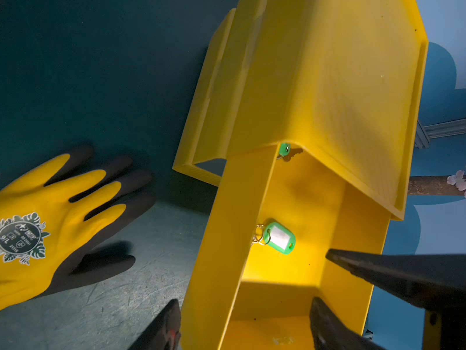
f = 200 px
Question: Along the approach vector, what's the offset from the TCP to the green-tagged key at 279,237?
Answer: Around 9.0 centimetres

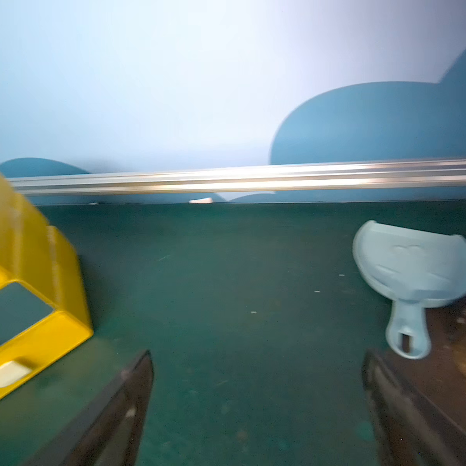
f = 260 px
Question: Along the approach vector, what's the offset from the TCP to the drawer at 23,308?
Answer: Around 17.1 centimetres

